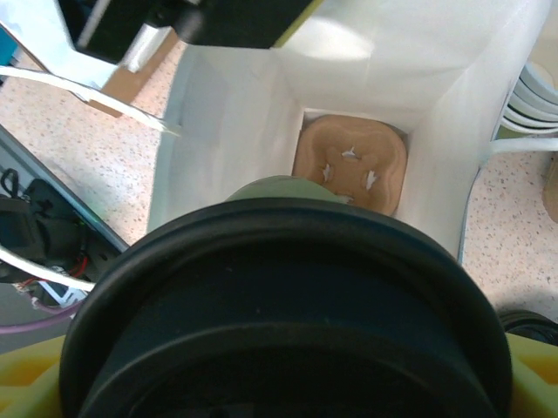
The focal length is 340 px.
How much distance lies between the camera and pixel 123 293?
6.5 cm

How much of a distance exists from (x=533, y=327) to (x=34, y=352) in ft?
1.279

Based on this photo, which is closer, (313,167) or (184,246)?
(184,246)

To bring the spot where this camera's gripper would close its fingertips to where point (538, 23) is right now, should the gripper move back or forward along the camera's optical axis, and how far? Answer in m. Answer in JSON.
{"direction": "forward", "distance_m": 0.033}

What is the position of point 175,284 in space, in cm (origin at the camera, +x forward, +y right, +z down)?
(6.1, -1.9, 1.3)

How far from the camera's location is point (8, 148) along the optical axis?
496mm

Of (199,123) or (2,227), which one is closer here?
(199,123)

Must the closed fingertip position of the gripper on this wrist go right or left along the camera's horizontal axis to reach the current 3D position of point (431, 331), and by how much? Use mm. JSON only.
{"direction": "right", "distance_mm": 24}

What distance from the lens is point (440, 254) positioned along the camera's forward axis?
61 mm

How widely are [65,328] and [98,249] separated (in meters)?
0.133

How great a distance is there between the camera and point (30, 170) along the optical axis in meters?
0.486

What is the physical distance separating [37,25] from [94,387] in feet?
1.688

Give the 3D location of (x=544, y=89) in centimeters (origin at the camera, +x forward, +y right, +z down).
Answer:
(20.6, 16.1, -7.5)

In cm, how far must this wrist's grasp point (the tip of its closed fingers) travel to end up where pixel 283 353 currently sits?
4.2

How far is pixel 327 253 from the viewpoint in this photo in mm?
61

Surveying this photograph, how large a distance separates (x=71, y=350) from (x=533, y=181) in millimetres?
428

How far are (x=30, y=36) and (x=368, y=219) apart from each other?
1.735 feet

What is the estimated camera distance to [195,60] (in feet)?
0.457

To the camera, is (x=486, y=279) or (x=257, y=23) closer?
(x=257, y=23)

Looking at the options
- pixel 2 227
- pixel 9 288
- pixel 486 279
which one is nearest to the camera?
pixel 2 227

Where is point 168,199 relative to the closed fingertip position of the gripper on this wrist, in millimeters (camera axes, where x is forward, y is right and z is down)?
(60, -51, -40)

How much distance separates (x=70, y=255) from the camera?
0.432 metres

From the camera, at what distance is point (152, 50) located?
41.8 centimetres

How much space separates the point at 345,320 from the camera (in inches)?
2.00

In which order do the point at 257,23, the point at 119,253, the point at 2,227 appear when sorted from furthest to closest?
the point at 119,253, the point at 2,227, the point at 257,23

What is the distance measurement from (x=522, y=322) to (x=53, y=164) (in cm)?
59.9

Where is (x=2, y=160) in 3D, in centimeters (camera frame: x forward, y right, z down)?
(49.8, -41.0, -7.7)
